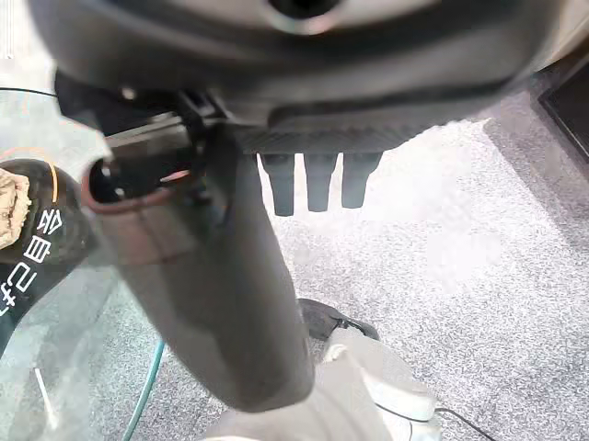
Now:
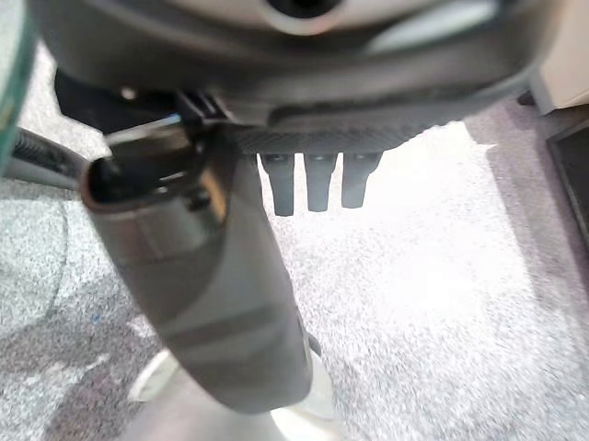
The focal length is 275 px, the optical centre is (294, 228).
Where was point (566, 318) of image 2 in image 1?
out of view
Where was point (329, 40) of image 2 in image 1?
on the gripper
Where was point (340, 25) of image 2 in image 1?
on the gripper
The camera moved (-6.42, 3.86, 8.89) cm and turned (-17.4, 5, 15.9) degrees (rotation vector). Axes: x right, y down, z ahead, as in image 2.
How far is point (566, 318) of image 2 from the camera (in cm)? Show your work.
Match in image 1: out of view, so can't triangulate
Estimated depth ≈ 47.3 cm
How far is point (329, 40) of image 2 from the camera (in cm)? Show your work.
Match in image 1: it moves with the camera, so can't triangulate
Estimated depth ≈ 4.2 cm
